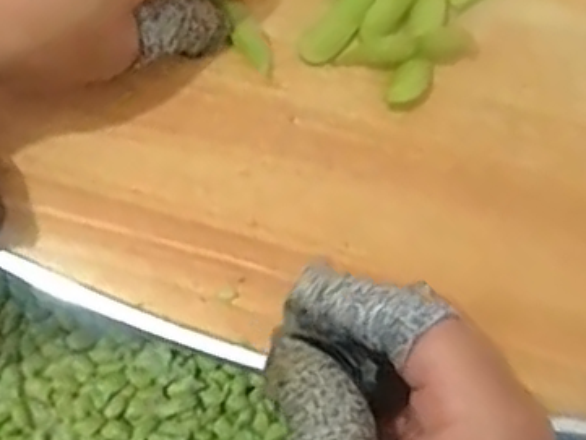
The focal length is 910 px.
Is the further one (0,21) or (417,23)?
(417,23)

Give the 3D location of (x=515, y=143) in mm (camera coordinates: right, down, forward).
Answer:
(82, -28, 335)

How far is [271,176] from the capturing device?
0.328m

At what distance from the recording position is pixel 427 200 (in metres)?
0.328

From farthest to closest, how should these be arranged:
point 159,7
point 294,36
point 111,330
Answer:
point 111,330 → point 294,36 → point 159,7

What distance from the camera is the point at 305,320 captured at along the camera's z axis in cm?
26.1

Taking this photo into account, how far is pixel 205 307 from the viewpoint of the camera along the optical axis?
31.5 centimetres

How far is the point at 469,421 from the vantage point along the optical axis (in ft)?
0.740

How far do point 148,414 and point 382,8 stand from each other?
272 millimetres

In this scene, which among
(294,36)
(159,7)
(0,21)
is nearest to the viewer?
(0,21)

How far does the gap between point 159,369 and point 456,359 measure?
31.1 centimetres

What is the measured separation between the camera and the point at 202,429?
514 millimetres

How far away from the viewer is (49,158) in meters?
0.325

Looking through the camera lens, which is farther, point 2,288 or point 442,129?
point 2,288

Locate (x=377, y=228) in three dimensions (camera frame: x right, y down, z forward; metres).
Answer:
(0.030, 0.003, 0.324)

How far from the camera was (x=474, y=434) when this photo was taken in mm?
224

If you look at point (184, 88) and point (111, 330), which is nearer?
point (184, 88)

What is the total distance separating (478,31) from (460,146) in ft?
0.153

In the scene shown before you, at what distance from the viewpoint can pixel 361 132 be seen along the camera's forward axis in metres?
0.333

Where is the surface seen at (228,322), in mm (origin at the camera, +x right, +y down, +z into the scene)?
(-22, 35, 314)

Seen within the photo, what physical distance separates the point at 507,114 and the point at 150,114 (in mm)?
132

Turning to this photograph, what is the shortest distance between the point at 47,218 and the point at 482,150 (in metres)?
0.159

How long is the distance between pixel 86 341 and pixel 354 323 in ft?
0.962
